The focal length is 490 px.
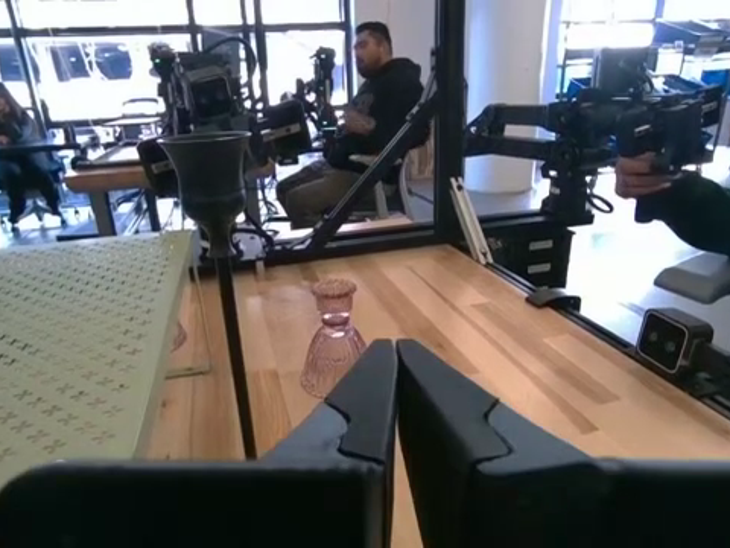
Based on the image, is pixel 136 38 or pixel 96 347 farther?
pixel 136 38

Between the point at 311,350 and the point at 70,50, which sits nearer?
the point at 311,350

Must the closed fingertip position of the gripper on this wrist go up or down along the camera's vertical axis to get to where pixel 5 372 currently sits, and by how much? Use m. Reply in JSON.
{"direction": "down", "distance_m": 0.024}

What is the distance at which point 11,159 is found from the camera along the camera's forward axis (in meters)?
3.399

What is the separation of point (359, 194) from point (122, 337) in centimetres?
59.3

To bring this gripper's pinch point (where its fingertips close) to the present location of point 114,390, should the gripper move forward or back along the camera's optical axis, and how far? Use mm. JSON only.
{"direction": "forward", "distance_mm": 92}

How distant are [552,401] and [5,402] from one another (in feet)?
1.273

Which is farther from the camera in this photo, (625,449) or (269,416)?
(269,416)

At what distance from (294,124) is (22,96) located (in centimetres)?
394.0

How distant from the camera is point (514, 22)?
3439 millimetres

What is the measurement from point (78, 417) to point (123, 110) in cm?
399.7

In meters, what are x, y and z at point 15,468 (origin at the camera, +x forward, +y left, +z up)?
(0.160, 0.118, -0.065)

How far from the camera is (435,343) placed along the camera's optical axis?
0.534m

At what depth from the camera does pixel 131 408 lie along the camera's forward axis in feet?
0.619

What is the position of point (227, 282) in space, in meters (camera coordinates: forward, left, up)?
(0.193, 0.054, -0.003)

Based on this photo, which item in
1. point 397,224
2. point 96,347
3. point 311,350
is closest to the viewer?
point 96,347

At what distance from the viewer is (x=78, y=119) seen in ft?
11.705

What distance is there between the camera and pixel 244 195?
18.1cm

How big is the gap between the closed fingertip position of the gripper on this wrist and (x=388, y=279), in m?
0.622

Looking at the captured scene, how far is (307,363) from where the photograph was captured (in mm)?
463

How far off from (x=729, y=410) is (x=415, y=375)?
1.415ft

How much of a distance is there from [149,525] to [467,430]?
42mm

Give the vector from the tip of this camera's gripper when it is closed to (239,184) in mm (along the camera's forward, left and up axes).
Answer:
(68, 53, 53)

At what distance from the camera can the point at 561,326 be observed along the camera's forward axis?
1.833 feet

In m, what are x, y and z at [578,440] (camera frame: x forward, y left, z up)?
(0.374, -0.161, -0.126)

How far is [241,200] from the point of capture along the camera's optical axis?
0.590ft

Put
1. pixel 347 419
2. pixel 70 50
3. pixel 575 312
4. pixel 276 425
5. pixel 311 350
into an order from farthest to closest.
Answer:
1. pixel 70 50
2. pixel 575 312
3. pixel 311 350
4. pixel 276 425
5. pixel 347 419
